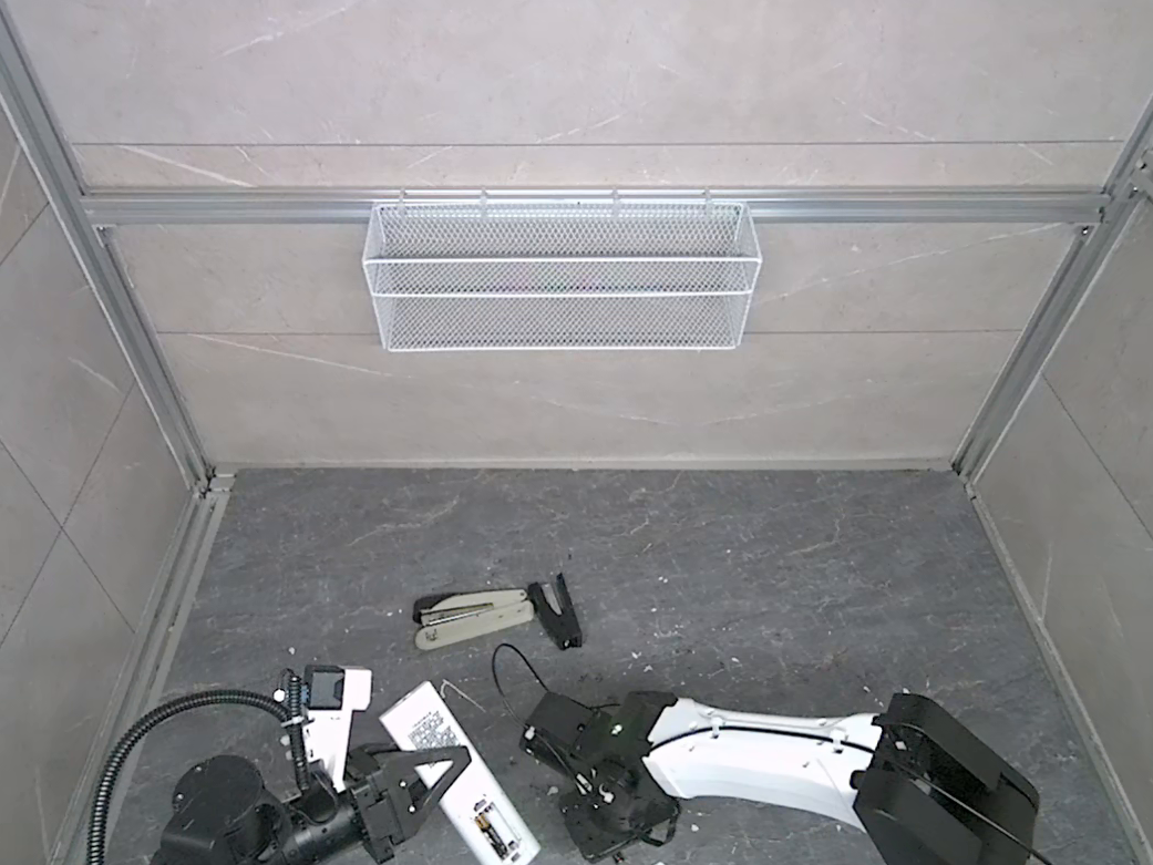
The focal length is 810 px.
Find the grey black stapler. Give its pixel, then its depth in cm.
(445, 617), 103.6 cm
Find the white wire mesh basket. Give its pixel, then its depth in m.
(433, 287), 0.898 m
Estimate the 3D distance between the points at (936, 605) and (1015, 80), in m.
0.61
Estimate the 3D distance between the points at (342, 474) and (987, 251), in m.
0.93
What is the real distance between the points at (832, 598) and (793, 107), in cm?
59.4
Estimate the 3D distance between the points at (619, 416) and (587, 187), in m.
0.35
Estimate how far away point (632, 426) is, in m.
1.21
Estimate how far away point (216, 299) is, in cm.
104.0
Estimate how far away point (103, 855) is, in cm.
51.6
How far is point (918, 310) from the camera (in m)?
1.06
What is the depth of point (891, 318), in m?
1.07
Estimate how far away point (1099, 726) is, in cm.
101.4
